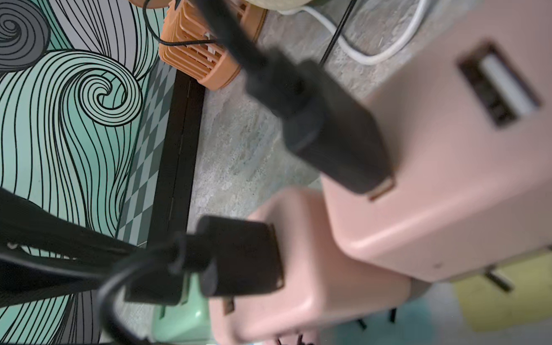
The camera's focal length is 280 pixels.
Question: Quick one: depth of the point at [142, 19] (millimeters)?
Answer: 596 millimeters

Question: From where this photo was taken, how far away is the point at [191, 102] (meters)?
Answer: 0.368 meters

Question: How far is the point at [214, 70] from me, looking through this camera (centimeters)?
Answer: 31.0 centimeters

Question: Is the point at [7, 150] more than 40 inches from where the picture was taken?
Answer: No

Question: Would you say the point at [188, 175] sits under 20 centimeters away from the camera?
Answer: No

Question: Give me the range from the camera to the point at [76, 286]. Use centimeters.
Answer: 13.7 centimeters

